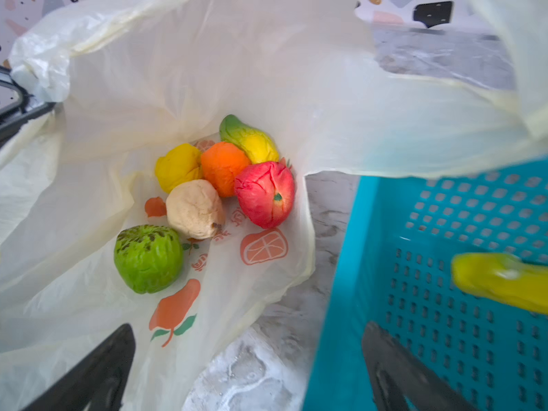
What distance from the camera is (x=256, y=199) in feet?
0.769

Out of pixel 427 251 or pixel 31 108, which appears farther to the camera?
pixel 427 251

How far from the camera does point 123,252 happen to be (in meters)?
0.220

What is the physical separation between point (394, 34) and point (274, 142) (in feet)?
1.069

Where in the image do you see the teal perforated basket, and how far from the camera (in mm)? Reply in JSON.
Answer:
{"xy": [458, 213], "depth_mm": 224}

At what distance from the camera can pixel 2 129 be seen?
109 mm

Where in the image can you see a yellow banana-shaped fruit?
[522,284]

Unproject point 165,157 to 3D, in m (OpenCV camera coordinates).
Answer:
(-0.146, -0.061, 0.293)

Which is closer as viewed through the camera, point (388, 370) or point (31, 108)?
point (388, 370)

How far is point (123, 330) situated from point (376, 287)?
8.83 inches

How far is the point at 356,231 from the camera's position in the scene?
16.2 centimetres

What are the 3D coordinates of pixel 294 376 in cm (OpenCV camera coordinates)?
(1.8, 14.8, 21.7)

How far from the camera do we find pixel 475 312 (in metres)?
0.221

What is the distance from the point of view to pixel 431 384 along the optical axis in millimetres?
68

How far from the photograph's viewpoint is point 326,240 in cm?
27.0

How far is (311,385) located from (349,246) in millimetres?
79

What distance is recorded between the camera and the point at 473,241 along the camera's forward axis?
0.235 m

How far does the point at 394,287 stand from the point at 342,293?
0.390 ft
